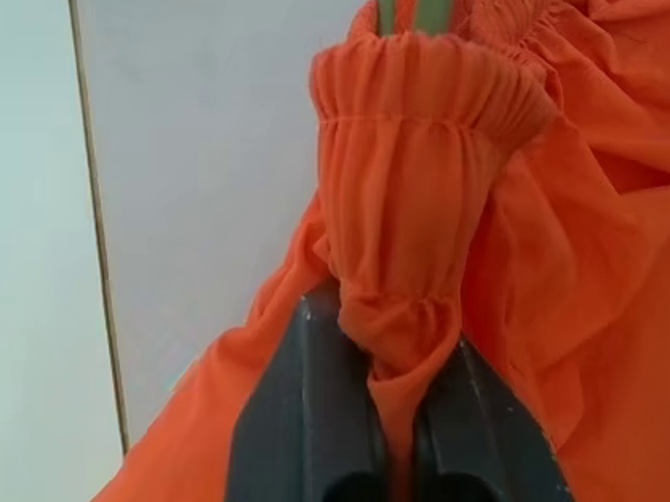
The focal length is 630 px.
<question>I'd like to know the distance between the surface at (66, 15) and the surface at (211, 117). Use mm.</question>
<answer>143 mm</answer>
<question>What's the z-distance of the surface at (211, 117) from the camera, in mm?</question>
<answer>331 mm</answer>
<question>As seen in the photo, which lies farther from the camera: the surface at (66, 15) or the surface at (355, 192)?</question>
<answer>The surface at (66, 15)</answer>
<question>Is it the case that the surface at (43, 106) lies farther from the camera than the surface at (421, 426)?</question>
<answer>Yep</answer>
